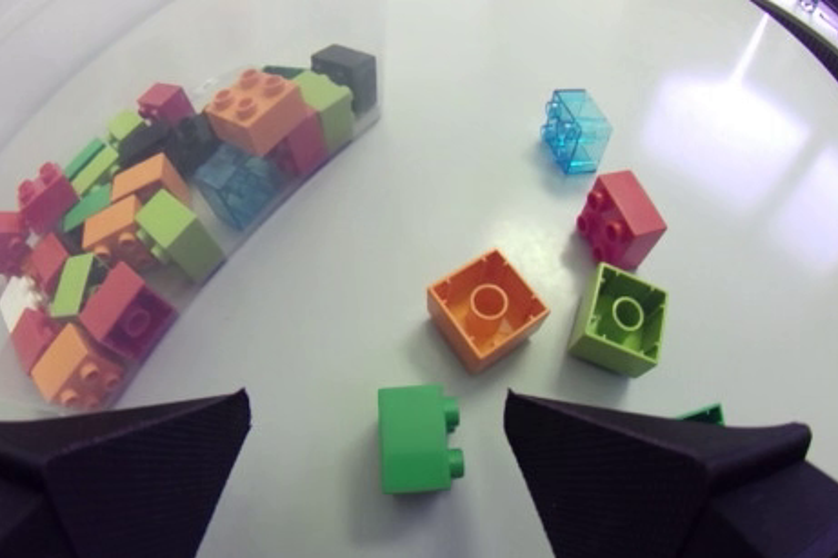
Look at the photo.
Q: If the solid green duplo brick @ (420, 438) tows the lime-green square duplo brick @ (618, 318) behind it, which way is the pair heading in the image, right or left?
A: Left
Q: Cropping slivers off the image's lower edge, which object is lost sooner, the solid green duplo brick @ (420, 438) or the translucent blue duplo brick @ (578, 133)?
A: The solid green duplo brick
Q: If the translucent blue duplo brick @ (578, 133) were in the middle of the frame, which direction, right or left, would the camera turn to put the solid green duplo brick @ (420, 438) there instead?
A: Left
Q: Would the orange square duplo brick @ (488, 311) have to shift left in the image to move horizontally toward the red duplo brick @ (622, 217)?
A: No
Q: Which way should a wrist camera swing, left or right, to re-center its view from the red duplo brick @ (622, 217) to the orange square duplo brick @ (488, 311)?
A: Left
Q: If you index the photo as a matrix with rows counted from the top, does the solid green duplo brick @ (420, 438) sit in an earlier row than the lime-green square duplo brick @ (618, 318)?
A: No
